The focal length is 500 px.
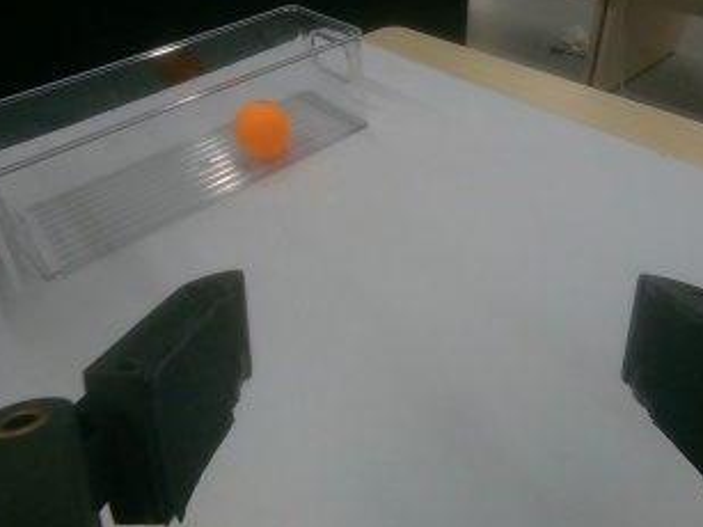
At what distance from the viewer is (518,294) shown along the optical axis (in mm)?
259

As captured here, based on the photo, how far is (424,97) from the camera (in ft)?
1.40

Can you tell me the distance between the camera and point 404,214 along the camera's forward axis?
317 mm

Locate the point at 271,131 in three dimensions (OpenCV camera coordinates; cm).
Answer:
(-5.5, -9.1, 35.1)

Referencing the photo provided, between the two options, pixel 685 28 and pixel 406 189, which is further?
pixel 685 28

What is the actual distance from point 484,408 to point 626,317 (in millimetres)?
90

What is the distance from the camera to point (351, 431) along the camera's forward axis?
0.714 feet

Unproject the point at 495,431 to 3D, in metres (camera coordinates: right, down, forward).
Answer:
(0.062, 0.072, 0.207)

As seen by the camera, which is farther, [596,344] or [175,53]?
[175,53]

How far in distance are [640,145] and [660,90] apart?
159.8 cm

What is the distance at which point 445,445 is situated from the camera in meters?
0.21

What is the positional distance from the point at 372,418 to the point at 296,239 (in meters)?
0.13

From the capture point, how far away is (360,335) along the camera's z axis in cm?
25.4

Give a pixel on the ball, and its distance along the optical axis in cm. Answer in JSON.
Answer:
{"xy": [262, 129], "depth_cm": 34.6}

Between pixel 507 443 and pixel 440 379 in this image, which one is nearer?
pixel 507 443

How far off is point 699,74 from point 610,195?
5.955ft

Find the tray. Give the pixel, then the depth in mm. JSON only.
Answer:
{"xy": [56, 234], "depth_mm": 342}

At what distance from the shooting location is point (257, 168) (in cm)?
36.2

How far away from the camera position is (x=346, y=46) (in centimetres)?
34.8
